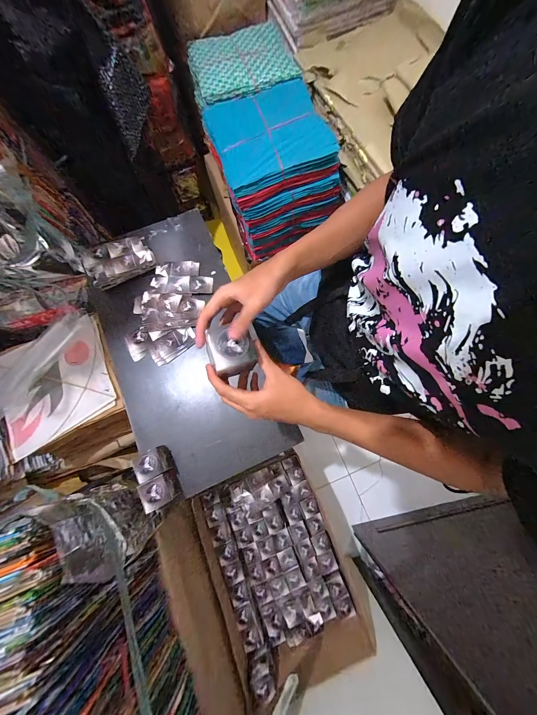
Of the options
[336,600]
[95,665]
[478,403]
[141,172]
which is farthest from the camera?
[141,172]

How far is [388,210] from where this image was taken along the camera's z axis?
0.819 ft

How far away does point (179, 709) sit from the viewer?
524 millimetres

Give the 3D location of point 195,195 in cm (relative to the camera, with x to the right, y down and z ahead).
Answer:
(-41.8, -93.3, 144.4)

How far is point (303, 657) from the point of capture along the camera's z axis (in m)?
0.868

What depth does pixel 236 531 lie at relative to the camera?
3.235 ft

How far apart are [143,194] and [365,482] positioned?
185.3 centimetres

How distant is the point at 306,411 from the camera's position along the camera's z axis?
37.0cm

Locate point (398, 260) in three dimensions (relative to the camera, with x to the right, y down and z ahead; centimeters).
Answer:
(11.8, -9.0, 23.7)

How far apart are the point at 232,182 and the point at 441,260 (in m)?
0.818

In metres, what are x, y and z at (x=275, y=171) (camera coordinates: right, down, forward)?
(0.021, -0.602, 0.811)

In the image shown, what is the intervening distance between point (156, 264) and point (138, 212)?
35.11 inches

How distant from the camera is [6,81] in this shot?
2.267 feet

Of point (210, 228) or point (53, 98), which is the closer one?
point (53, 98)

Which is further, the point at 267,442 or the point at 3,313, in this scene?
the point at 3,313

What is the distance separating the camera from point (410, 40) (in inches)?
35.07

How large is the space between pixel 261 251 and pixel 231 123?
1.473 ft

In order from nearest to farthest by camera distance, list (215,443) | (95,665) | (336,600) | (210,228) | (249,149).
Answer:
1. (95,665)
2. (215,443)
3. (249,149)
4. (336,600)
5. (210,228)

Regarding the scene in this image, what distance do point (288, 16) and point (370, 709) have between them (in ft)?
7.048

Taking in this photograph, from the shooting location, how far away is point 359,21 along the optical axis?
2.982 feet

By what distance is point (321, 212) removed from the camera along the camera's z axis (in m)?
0.995

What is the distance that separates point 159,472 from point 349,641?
33.15 inches

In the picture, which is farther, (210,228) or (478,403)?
(210,228)
